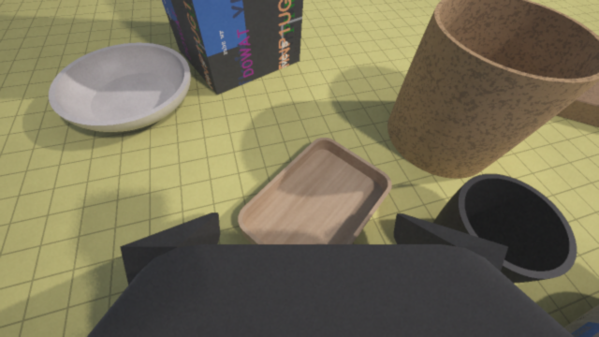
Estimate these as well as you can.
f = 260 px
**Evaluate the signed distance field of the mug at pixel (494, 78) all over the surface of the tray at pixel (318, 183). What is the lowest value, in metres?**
0.031 m

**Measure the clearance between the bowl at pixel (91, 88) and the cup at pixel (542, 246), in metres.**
0.180 m

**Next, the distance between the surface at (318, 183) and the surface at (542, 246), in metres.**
0.117 m

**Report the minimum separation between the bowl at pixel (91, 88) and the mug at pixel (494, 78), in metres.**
0.152 m

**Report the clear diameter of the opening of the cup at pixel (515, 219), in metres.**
0.044 m

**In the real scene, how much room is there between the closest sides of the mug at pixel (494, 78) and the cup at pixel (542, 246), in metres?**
0.023 m

